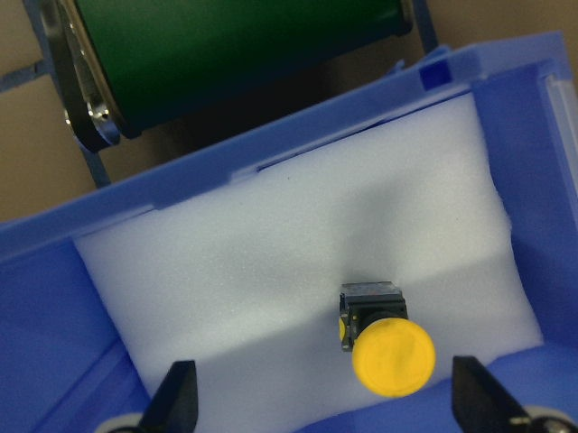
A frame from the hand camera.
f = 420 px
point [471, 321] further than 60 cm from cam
no
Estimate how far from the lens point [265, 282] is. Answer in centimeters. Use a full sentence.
The z-distance from the camera to point [265, 282] is 26.7 cm.
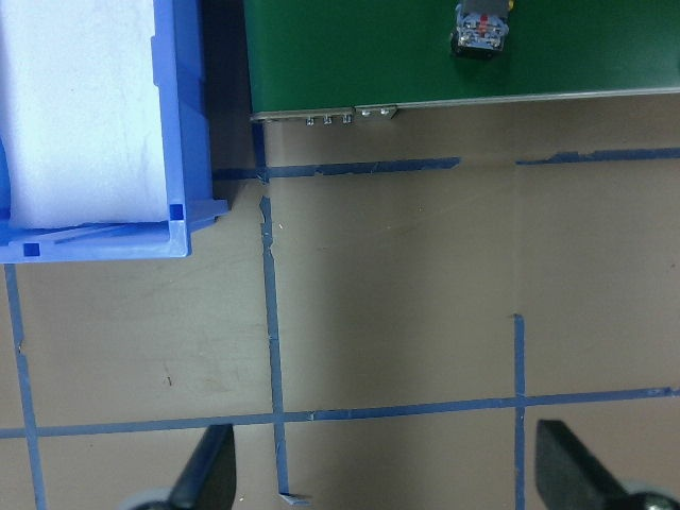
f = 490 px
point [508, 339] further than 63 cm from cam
no
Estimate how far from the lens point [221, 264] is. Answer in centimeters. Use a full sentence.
The z-distance from the camera to point [221, 264] is 46.6 cm.
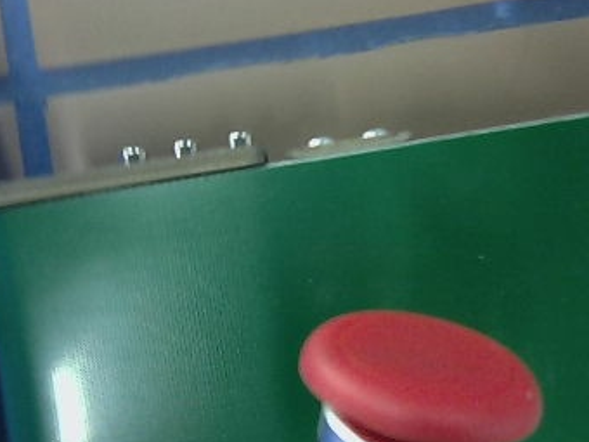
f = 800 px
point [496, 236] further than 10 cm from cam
yes
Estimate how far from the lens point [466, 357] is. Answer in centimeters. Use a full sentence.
The z-distance from the camera to point [466, 357] is 14.0 cm.
